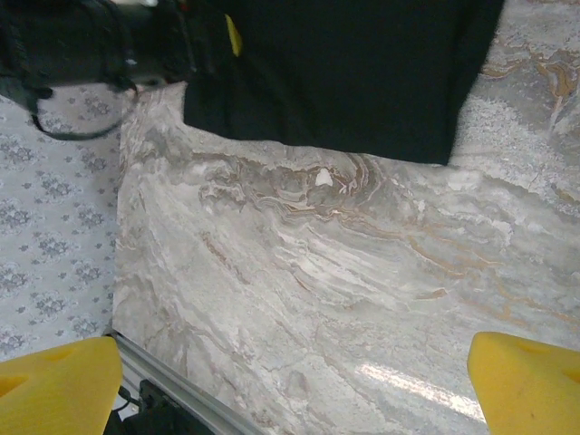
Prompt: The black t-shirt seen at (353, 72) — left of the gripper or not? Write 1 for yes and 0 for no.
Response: 0

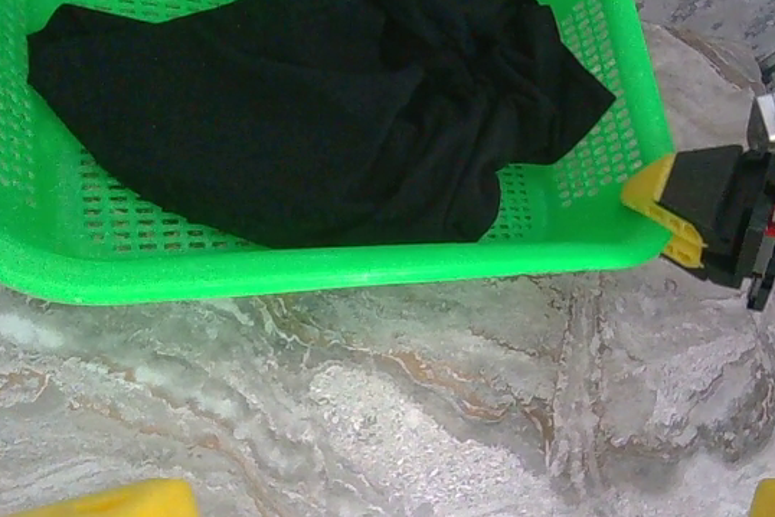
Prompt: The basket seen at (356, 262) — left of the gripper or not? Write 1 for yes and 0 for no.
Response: 1

